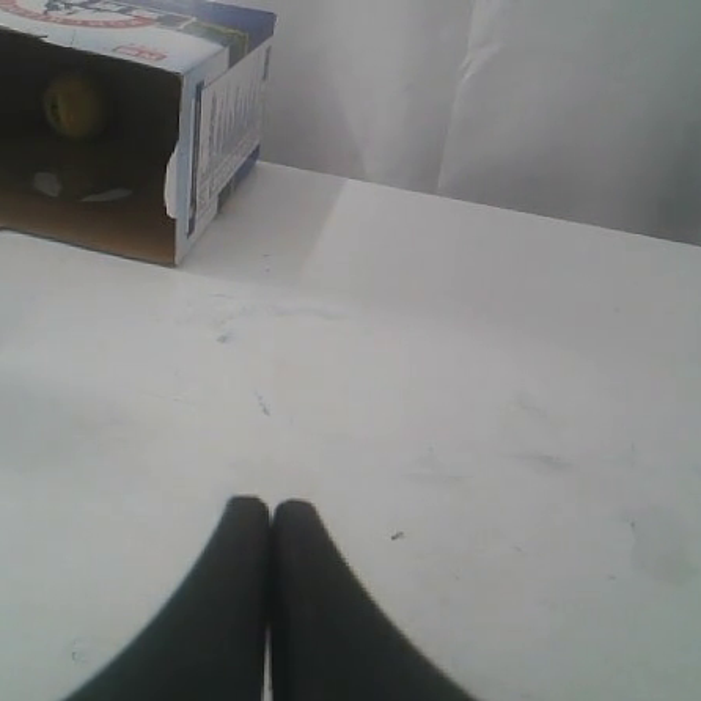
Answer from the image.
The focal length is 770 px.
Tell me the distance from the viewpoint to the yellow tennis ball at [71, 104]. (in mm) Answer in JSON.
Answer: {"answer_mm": 673}
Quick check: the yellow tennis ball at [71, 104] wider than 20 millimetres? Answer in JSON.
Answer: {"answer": true}
